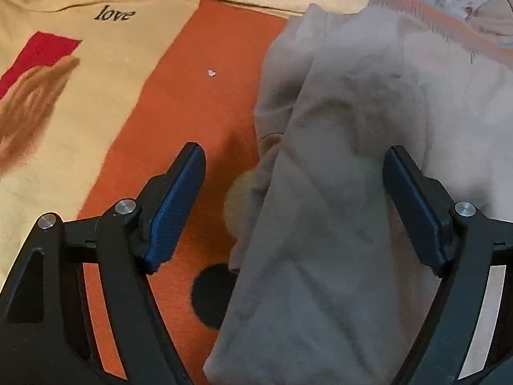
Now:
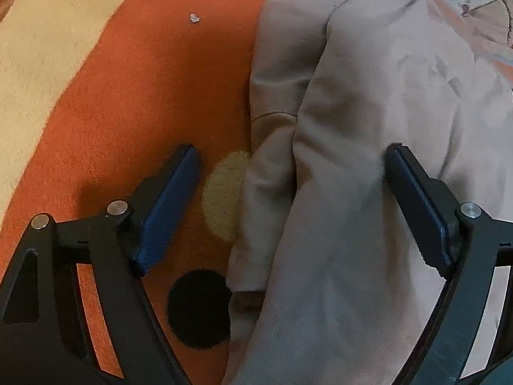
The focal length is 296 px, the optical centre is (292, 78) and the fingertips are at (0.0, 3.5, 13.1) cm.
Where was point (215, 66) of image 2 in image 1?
[230, 107]
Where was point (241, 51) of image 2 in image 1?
[251, 93]
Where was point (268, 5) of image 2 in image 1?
[270, 51]
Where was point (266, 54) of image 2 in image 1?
[266, 90]
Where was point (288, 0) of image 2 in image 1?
[286, 43]
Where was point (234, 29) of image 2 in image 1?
[245, 75]
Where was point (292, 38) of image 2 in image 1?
[285, 74]
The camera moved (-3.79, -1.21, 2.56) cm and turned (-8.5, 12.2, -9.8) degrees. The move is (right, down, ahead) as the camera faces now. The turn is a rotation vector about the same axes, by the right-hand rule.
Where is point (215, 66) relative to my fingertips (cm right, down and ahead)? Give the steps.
Same point in image 1: (230, 107)
Lens distortion: small
Without the rotation = (230, 107) rotated by (8.5, -12.2, 9.8) degrees = (160, 46)
Disparity in x = 160 - 215 = -55 px
Pixels from centre = 160 - 292 = -132 px
Depth = (focal length · move right - pixels from centre · move ahead) / disparity = (296 · (-3.79) - (-132) · 2.56) / (-55) = (-1121.84 - (-337.92)) / (-55) = -783.92 / (-55) = 14.3 cm
Right of the camera = (x - centre x) · depth / focal length = (215 - 292) · 14.3 / 296 = -3.7 cm
Down from the camera = (y - centre y) · depth / focal length = (66 - 78) · 14.3 / 296 = -0.6 cm
From the fingertips = (right, down, depth) - fingertips = (-3.7, -0.6, 14.3) - (0.0, 3.5, 13.1) = (-3.7, -4.1, 1.2) cm
Between the fingers? no
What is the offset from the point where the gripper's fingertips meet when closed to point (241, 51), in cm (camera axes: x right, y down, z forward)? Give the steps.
Same point in image 1: (251, 93)
Lens distortion: small
Without the rotation = (251, 93) rotated by (8.5, -12.2, 9.8) degrees = (185, 35)
Disparity in x = 185 - 241 = -56 px
Pixels from centre = 185 - 292 = -107 px
Depth = (focal length · move right - pixels from centre · move ahead) / disparity = (296 · (-3.79) - (-107) · 2.56) / (-56) = (-1121.84 - (-273.92)) / (-56) = -847.92 / (-56) = 15.1 cm
Right of the camera = (x - centre x) · depth / focal length = (241 - 292) · 15.1 / 296 = -2.6 cm
Down from the camera = (y - centre y) · depth / focal length = (51 - 78) · 15.1 / 296 = -1.4 cm
From the fingertips = (right, down, depth) - fingertips = (-2.6, -1.4, 15.1) - (0.0, 3.5, 13.1) = (-2.6, -4.9, 2.0) cm
Between the fingers? no
